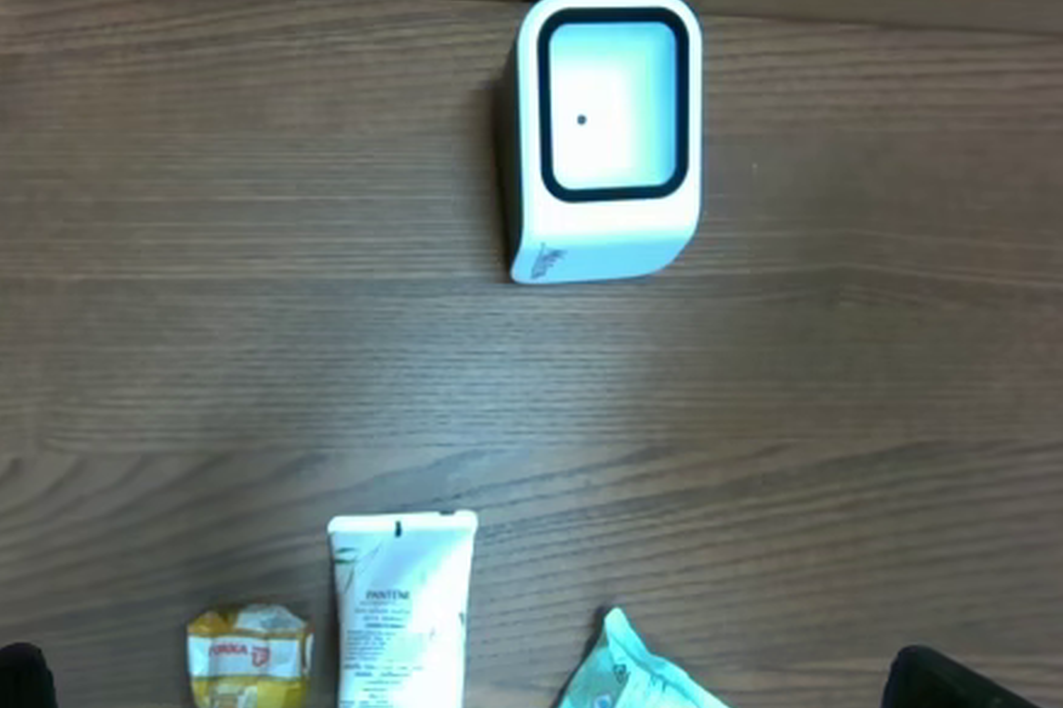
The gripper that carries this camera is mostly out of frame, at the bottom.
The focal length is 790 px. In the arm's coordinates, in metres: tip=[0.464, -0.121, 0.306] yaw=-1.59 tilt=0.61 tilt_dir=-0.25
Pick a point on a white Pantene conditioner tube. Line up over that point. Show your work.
White Pantene conditioner tube: at (399, 554)
Where the gripper would land: (354, 560)
Offset right in the image ≈ 0.021 m
Offset up in the image ≈ 0.003 m
Image right, in the arm's axes = (cos(yaw), sin(yaw)) = (cos(-1.59), sin(-1.59)) = (-0.019, -1.000)
Image up, in the arm's axes = (-sin(yaw), cos(yaw)) = (1.000, -0.019)
Move = offset right * image right + offset up * image up = 0.021 * (-0.019, -1.000) + 0.003 * (1.000, -0.019) = (0.003, -0.021) m
Target = tip + move = (0.464, -0.121) + (0.003, -0.021) = (0.467, -0.142) m
Distance to move = sqrt(0.003^2 + (-0.021)^2) = 0.021 m
Already lined up (within 0.02 m)? 0.021 >= 0.02, so no
